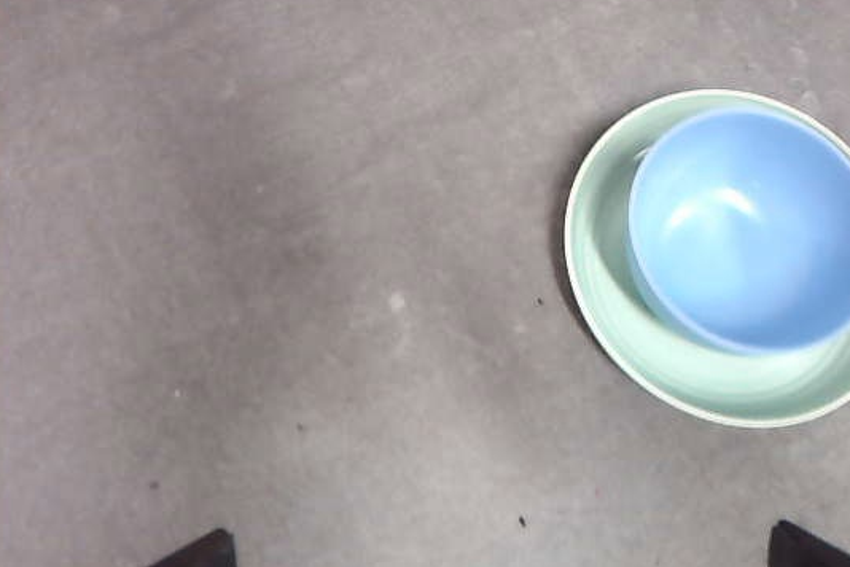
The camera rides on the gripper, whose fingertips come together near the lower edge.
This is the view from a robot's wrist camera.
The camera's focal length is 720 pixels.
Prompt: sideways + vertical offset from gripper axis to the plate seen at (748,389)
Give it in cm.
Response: In gripper coordinates, pointing the fingers straight at the plate seen at (748,389) calls for a shift of 13.5 centimetres to the right and 7.9 centimetres down.

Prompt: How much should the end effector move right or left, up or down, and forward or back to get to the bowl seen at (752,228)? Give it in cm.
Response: The move is 14.4 centimetres to the right, 0.1 centimetres up and 32.3 centimetres forward.

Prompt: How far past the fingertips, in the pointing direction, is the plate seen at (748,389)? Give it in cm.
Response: 27.0 centimetres in the pointing direction.

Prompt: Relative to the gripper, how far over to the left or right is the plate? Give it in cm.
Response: Looks like 13.5 centimetres to the right.

